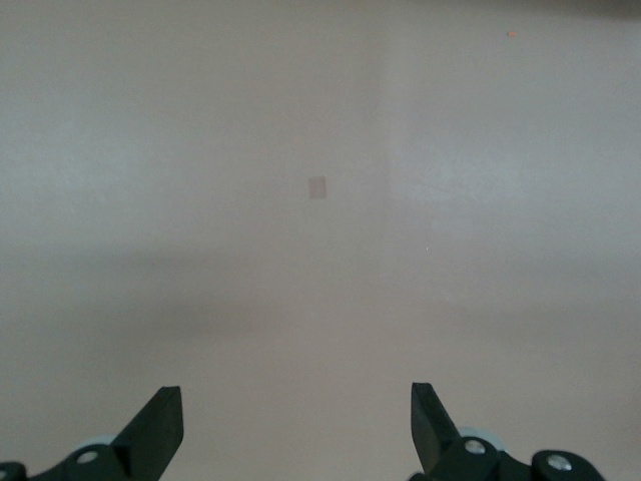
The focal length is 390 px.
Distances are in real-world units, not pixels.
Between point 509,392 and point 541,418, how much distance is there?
0.225 feet

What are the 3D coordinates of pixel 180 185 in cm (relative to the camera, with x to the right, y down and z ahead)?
(-19.7, -8.1, 53.3)

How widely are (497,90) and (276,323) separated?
45.2 centimetres

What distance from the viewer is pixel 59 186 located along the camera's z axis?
525mm

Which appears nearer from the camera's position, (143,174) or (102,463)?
(102,463)

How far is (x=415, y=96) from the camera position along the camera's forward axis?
53.5 cm

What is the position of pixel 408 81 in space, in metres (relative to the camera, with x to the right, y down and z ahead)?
(0.117, -0.225, 0.533)

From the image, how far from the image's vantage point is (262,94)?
52.5 centimetres

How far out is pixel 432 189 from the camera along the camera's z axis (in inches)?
21.63

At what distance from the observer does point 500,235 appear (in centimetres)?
56.1

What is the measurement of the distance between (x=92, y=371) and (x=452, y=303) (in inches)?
20.84

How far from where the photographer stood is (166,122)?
0.523 meters

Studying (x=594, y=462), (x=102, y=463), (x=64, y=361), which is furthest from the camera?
(x=594, y=462)

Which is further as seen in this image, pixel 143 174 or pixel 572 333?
pixel 572 333

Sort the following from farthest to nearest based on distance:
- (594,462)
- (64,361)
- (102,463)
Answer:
(594,462) → (64,361) → (102,463)

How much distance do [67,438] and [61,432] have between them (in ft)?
0.040

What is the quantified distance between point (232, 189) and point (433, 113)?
0.977ft

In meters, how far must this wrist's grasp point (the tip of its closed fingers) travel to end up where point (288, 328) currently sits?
0.402

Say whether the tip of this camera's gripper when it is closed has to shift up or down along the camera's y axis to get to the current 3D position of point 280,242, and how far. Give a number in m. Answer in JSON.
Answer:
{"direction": "up", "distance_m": 0.066}

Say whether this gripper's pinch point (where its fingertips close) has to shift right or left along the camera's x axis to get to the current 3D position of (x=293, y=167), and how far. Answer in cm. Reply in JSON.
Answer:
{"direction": "left", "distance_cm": 3.1}

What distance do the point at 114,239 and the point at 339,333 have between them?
34.2 centimetres

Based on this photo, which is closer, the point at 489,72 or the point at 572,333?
the point at 489,72

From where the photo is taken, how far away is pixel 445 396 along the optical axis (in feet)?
1.909

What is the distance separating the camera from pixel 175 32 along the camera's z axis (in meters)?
0.512

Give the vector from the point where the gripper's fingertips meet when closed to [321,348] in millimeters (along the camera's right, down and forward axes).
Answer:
(6, 88, 401)

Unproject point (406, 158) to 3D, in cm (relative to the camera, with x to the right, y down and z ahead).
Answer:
(11.6, -12.0, 54.3)

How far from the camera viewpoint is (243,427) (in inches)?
22.53
